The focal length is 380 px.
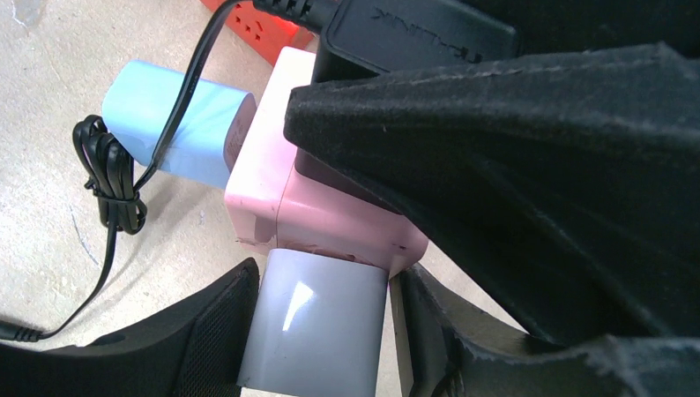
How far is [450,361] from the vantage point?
7.4 cm

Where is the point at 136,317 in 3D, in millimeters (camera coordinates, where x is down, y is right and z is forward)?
(63, -114, 200)

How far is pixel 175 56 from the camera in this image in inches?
8.09

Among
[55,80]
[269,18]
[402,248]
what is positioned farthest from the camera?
[55,80]

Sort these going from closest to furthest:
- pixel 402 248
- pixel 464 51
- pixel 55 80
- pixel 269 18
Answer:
pixel 464 51 < pixel 402 248 < pixel 269 18 < pixel 55 80

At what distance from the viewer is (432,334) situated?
9.0cm

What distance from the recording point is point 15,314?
0.185 m

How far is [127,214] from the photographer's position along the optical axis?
0.160 meters

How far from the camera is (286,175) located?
0.103 m

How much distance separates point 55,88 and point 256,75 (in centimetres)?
10.0

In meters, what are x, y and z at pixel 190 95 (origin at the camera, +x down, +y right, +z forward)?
(-0.028, -0.044, 0.104)

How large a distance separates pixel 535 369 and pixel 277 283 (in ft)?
0.261

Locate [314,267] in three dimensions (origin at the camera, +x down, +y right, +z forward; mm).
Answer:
(20, -10, 110)

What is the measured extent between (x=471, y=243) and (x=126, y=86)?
0.101m

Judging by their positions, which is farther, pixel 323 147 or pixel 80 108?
pixel 80 108

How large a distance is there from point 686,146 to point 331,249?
3.35 inches

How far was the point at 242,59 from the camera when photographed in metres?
0.215

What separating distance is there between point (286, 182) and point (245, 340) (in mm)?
55

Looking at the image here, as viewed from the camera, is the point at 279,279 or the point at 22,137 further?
the point at 22,137

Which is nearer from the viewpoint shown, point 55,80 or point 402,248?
point 402,248

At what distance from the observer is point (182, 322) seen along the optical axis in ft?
0.278

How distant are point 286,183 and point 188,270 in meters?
0.135

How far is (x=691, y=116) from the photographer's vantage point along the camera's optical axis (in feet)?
0.126
